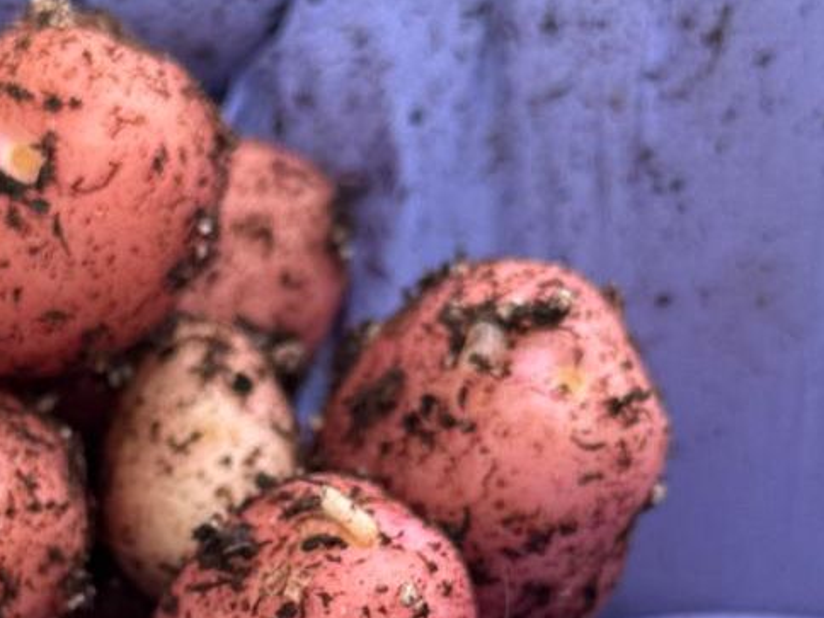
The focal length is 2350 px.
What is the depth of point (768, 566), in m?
0.227
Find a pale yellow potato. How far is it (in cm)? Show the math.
Position in the image: (191, 445)
Endpoints: (130, 577), (244, 334)
Apparent size = sqrt((244 - 130)**2 + (577 - 334)**2) = 268 px
Real size ~ 2.4 cm
Distance = focal length * real size / apparent size = 2350 * 2.4 / 268 = 21.0 cm
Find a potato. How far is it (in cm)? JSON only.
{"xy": [509, 441], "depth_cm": 19.3}
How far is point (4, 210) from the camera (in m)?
0.190
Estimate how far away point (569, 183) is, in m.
0.229
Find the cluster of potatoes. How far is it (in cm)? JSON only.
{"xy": [142, 424], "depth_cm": 20.8}
